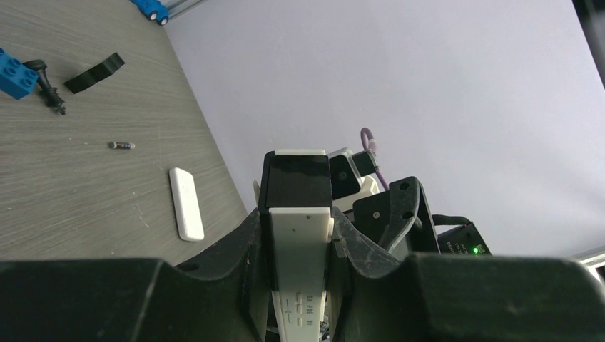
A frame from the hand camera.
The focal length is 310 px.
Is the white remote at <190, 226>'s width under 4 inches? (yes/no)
Yes.
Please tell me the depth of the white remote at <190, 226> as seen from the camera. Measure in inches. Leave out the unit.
20.5
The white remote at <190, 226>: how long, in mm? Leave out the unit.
136
